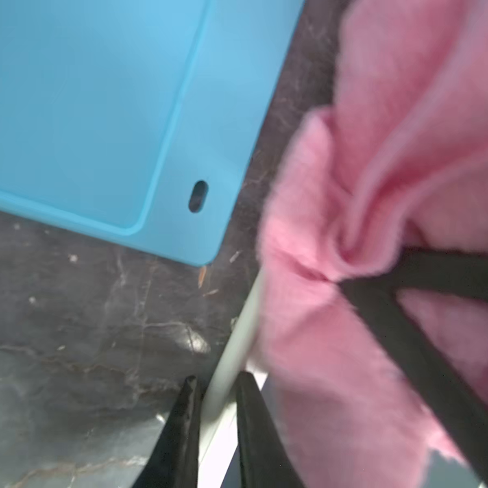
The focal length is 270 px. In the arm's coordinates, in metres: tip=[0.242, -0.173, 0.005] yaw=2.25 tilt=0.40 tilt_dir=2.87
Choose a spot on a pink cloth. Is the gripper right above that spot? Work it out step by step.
Pink cloth: pixel (480, 105)
Where the gripper would land: (213, 392)
Gap right in the image ≈ 0.054 m
Gap up in the image ≈ 0.084 m
Image right, in the arm's axes = (cos(yaw), sin(yaw)) = (cos(2.25), sin(2.25)) = (-0.628, 0.778)
Image up, in the arm's axes = (-sin(yaw), cos(yaw)) = (-0.778, -0.628)
Move = gap right × image right + gap up × image up = 0.054 × (-0.628, 0.778) + 0.084 × (-0.778, -0.628) = (-0.099, -0.011) m
Target = tip + move = (0.242, -0.173) + (-0.099, -0.011) = (0.143, -0.184) m
Distance to move = √((-0.099)² + (-0.011)²) = 0.100 m
Lined up (within 0.02 m)? 0.100 ≥ 0.02, so no
